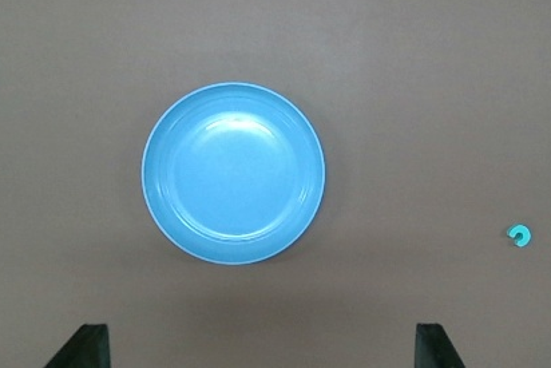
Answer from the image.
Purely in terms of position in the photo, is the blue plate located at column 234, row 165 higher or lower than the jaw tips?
In the photo, the blue plate located at column 234, row 165 appears higher than the jaw tips.

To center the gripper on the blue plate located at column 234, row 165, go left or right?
Left, no doubt.

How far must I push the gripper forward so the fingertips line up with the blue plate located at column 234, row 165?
Close to 41.3 centimeters.

